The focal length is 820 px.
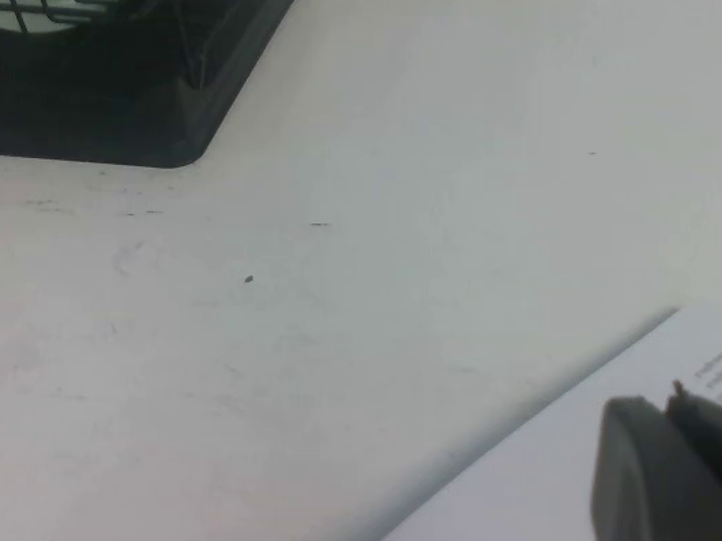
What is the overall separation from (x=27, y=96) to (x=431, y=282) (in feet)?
0.746

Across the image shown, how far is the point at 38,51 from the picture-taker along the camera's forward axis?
417 millimetres

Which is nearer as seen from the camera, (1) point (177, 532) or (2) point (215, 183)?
(1) point (177, 532)

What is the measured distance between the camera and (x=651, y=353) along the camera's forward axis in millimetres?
300

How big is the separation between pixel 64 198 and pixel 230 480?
199 mm

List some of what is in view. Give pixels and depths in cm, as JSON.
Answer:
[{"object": "white printed sheet", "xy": [557, 521], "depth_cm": 24.1}]

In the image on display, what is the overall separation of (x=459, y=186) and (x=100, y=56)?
187 mm

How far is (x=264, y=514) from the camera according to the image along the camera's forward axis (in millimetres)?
255

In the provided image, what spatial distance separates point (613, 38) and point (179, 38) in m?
0.278

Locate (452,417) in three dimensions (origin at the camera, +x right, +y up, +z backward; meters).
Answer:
(0.032, -0.051, -0.285)

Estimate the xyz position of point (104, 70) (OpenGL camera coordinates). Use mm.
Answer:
(-126, 98, -406)

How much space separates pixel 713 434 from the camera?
0.330 feet

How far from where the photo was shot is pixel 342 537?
24.8 cm

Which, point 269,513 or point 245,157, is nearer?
point 269,513

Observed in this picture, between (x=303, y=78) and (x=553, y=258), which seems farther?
(x=303, y=78)

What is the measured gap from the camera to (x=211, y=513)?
25.6 cm

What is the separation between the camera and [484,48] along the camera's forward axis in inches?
20.67

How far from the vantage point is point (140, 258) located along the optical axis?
36.2 cm
